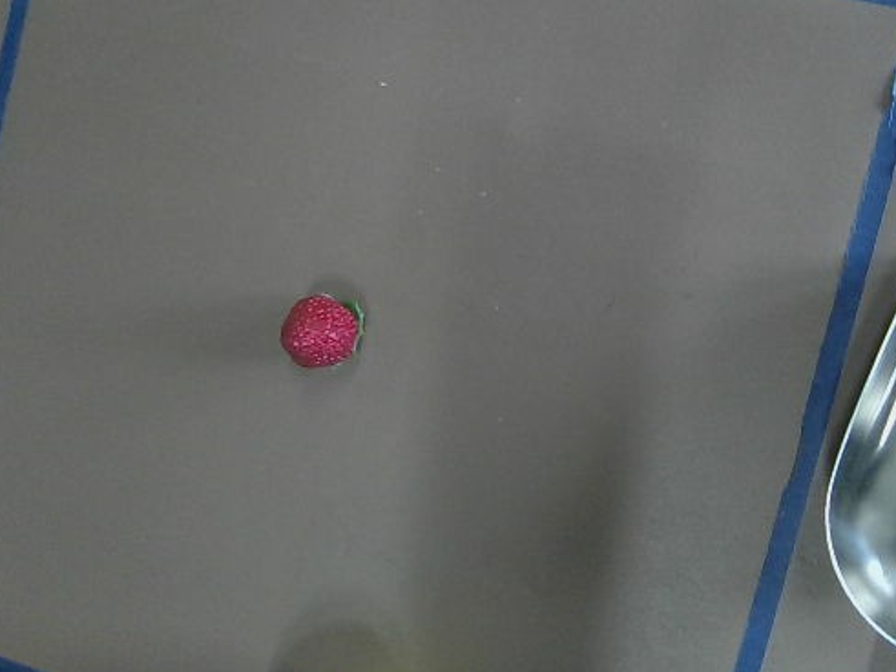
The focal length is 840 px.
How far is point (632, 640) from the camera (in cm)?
35.6
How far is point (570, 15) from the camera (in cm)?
35.8
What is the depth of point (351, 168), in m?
0.374
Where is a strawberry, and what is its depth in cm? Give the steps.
Position in the image: (323, 329)
Endpoints: (281, 331), (364, 331)
Apparent size = 364 - 281 = 83 px
Actual size: about 3.4 cm
Depth = focal length * actual size / apparent size = 840 * 3.4 / 83 = 34.4 cm
